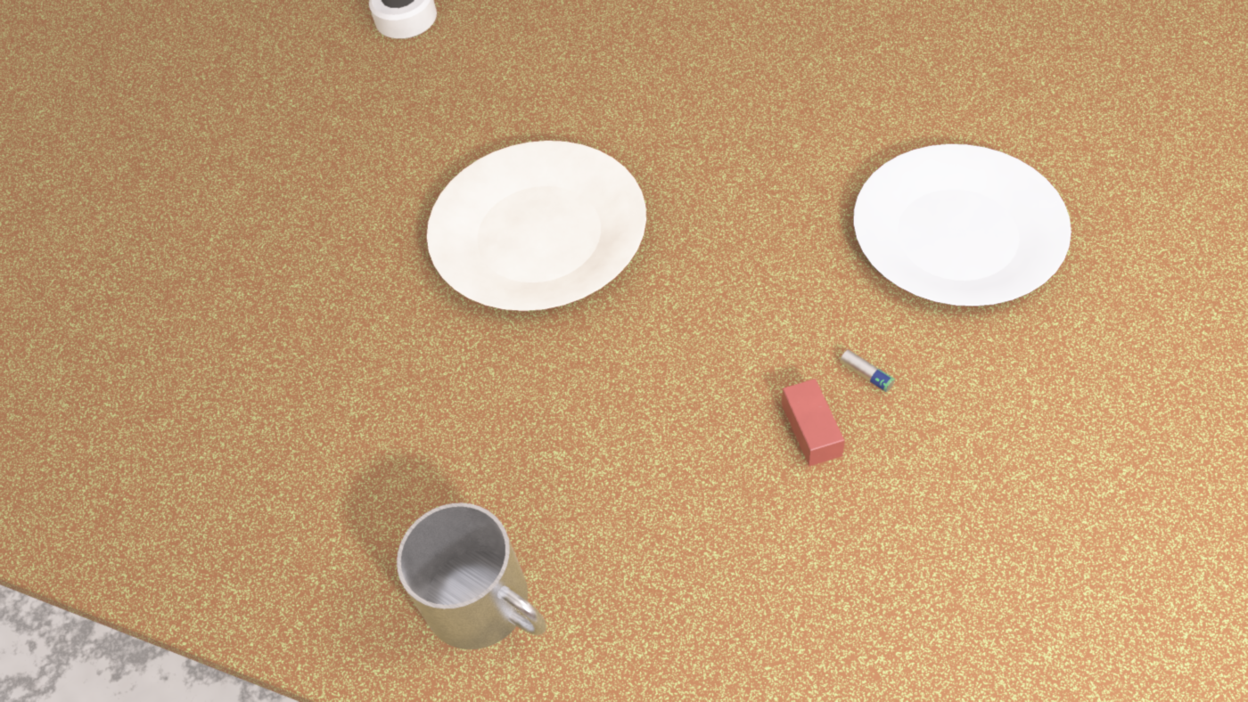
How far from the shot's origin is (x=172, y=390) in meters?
1.09

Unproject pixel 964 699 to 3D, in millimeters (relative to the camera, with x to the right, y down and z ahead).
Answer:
(256, 262, 863)

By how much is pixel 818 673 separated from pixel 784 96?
630mm

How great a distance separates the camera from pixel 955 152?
114.2cm

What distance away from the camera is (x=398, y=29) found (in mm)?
1329

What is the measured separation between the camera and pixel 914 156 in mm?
1143

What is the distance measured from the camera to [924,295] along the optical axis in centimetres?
104.6

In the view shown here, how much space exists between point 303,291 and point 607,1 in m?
0.51

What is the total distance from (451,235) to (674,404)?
297mm

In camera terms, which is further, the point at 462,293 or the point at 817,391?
the point at 462,293

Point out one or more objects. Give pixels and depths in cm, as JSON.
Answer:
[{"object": "plate", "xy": [536, 225], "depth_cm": 115.9}, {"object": "box", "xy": [812, 422], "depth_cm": 97.4}]

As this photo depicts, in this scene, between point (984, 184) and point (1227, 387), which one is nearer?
point (1227, 387)

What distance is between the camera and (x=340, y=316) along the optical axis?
1122 millimetres

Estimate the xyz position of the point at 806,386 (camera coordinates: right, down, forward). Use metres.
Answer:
(0.158, 0.031, 0.995)

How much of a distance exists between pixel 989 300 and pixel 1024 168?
16.8cm

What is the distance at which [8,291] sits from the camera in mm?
1179

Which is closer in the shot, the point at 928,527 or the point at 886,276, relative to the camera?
the point at 928,527

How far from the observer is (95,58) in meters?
1.38
